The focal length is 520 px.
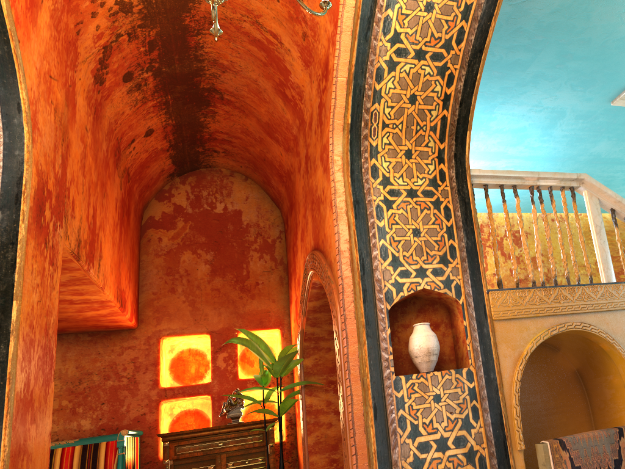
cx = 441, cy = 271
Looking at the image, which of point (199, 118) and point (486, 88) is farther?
point (199, 118)

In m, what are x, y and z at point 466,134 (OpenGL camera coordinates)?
(0.23, 1.21, -4.58)

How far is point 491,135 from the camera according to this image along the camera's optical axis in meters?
6.88

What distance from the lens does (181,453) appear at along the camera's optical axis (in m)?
6.51

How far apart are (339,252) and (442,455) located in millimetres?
1726

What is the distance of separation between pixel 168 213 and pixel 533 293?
6024 mm

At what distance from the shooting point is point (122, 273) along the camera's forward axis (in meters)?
6.29

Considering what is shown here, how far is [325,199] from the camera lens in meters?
4.94

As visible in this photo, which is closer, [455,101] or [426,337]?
[426,337]

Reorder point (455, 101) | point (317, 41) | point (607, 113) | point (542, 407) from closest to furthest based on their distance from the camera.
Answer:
1. point (455, 101)
2. point (317, 41)
3. point (542, 407)
4. point (607, 113)

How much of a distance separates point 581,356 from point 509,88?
308 cm

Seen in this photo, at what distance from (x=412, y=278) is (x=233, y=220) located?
508 centimetres

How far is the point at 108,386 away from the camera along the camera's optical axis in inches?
274

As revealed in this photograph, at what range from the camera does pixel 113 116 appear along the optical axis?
5.55 meters

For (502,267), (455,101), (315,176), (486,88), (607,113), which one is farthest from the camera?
(502,267)

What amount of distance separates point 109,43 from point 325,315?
355cm

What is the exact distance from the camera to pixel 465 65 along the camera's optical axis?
4.27 metres

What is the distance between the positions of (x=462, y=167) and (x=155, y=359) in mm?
5336

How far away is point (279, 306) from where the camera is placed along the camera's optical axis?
316 inches

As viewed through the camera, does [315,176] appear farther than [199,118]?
No

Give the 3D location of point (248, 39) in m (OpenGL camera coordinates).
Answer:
(-2.07, 2.47, -5.54)

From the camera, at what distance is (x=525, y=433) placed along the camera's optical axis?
4.95 m

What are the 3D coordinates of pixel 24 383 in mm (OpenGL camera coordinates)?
(-2536, -690, -3205)
